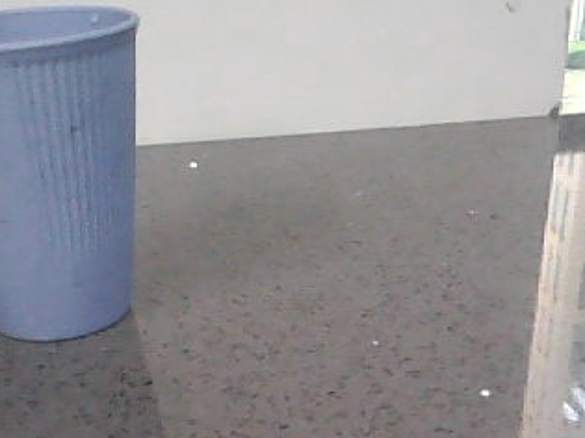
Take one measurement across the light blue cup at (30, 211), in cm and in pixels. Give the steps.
True span ≈ 12.9 cm
Edges: (13, 10), (41, 341)
Apparent span = √((41 − 13)² + (341 − 10)²) = 332 px
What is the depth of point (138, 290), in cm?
37.7
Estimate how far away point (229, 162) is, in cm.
52.9
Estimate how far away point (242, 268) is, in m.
0.395
